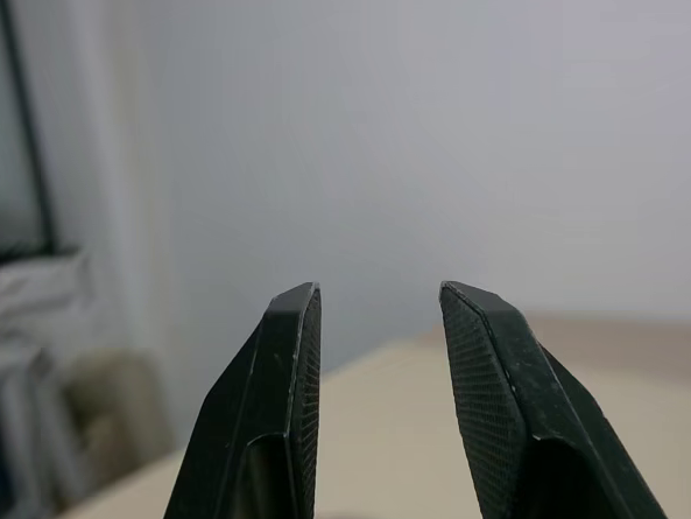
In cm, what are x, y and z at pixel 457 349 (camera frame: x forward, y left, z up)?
(9.0, -2.2, -1.8)

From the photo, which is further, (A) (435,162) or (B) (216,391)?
(A) (435,162)

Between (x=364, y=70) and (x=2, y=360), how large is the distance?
868 millimetres

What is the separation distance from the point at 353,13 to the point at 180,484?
87.8 cm

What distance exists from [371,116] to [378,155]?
72 millimetres

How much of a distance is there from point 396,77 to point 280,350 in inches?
31.07

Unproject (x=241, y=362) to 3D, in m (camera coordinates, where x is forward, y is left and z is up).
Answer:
(0.072, 0.016, -0.016)

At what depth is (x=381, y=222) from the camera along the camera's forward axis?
2.750 ft

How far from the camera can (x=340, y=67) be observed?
0.828 meters

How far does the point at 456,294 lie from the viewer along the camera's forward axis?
9.2 cm

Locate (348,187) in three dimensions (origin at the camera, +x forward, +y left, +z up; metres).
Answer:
(0.858, -0.007, 0.135)

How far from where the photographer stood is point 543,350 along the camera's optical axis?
70mm

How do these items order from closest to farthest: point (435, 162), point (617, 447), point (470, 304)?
point (617, 447) → point (470, 304) → point (435, 162)

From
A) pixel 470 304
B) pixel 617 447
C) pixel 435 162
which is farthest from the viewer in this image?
pixel 435 162

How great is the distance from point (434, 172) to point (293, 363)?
74.6 centimetres

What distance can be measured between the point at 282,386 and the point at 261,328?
14mm

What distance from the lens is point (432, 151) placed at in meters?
0.775

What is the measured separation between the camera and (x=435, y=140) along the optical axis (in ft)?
2.528

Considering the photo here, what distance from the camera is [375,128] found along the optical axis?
0.815 m

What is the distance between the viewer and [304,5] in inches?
33.30

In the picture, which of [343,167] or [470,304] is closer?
[470,304]

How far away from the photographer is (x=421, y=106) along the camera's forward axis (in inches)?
30.42

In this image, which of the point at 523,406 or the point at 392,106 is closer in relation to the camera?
the point at 523,406
